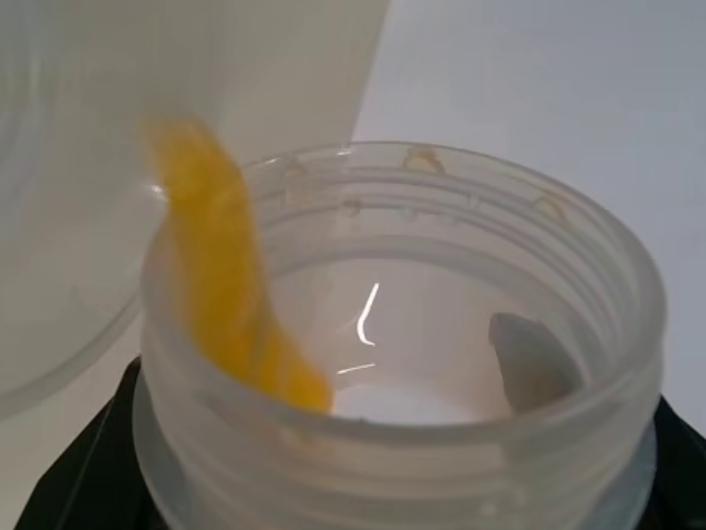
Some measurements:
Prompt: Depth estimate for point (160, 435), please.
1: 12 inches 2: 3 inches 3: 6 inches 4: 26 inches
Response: 2

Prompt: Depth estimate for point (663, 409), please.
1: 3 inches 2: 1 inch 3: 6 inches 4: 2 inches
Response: 1

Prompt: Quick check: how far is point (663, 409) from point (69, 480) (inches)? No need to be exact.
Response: 3 inches

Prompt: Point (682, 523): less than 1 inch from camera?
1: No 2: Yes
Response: 1

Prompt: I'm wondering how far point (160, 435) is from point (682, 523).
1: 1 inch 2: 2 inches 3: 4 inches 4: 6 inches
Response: 2

